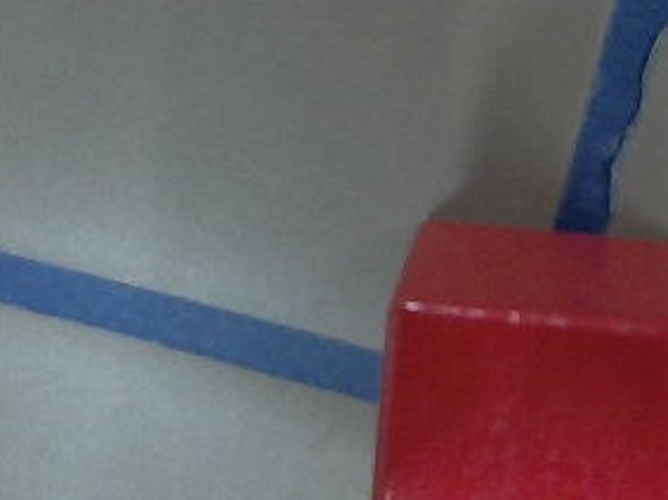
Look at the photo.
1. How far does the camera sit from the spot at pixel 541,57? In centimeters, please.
approx. 18.6 centimeters
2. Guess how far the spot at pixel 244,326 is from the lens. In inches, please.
approx. 8.2 inches
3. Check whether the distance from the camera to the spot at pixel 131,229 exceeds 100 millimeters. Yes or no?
yes
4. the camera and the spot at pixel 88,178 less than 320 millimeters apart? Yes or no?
yes
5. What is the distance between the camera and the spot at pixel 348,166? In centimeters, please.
approx. 19.8 centimeters
